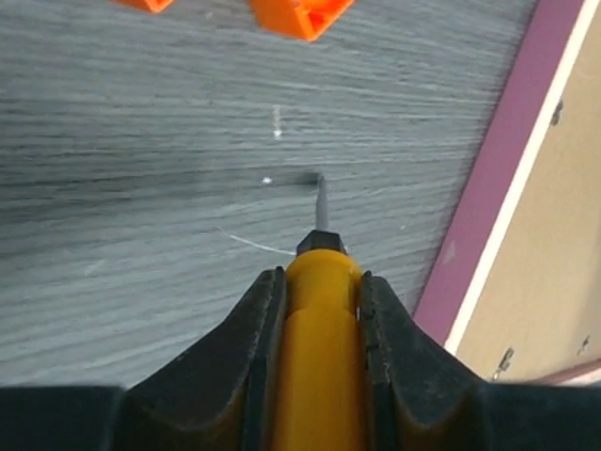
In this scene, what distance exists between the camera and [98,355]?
0.551ft

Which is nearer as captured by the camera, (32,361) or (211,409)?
(211,409)

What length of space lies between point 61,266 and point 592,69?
0.29m

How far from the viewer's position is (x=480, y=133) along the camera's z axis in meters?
0.28

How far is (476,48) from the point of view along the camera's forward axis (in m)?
0.25

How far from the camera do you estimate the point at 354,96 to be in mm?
204

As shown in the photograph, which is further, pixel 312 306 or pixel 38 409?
pixel 312 306

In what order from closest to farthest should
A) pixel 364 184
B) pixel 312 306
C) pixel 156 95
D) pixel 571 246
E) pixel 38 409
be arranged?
pixel 38 409 < pixel 312 306 < pixel 156 95 < pixel 364 184 < pixel 571 246

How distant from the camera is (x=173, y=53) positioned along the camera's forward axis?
14.9cm

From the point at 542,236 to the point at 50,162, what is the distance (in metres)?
0.30

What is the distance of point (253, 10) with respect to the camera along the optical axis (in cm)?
16.1

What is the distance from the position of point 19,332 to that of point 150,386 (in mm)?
82

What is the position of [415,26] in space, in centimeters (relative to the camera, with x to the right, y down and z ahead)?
(4.0, -6.9, 21.3)

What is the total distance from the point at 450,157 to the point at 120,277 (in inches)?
6.08

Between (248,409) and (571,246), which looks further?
(571,246)

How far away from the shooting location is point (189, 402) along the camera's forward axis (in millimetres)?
74

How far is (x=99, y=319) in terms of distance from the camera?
164mm

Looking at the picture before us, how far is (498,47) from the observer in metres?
0.26

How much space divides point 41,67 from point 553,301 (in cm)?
38.1

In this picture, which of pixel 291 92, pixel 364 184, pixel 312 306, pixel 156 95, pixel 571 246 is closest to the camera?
pixel 312 306

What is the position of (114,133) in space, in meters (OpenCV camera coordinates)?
(-0.043, -0.021, 0.146)

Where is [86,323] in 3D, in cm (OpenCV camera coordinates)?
(-5.4, 2.5, 16.2)
